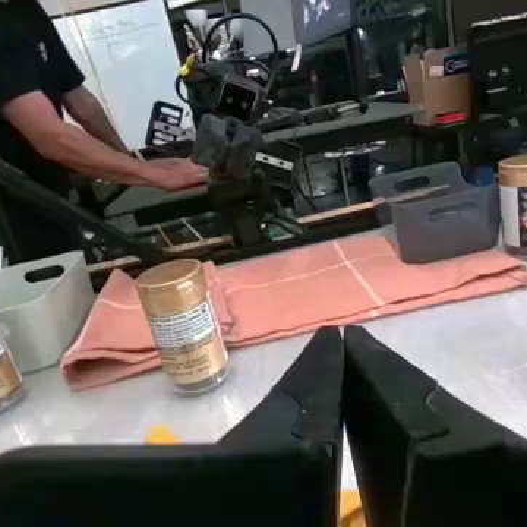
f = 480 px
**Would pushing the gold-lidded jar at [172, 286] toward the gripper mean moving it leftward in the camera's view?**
No.

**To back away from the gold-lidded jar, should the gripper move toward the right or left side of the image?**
Right.

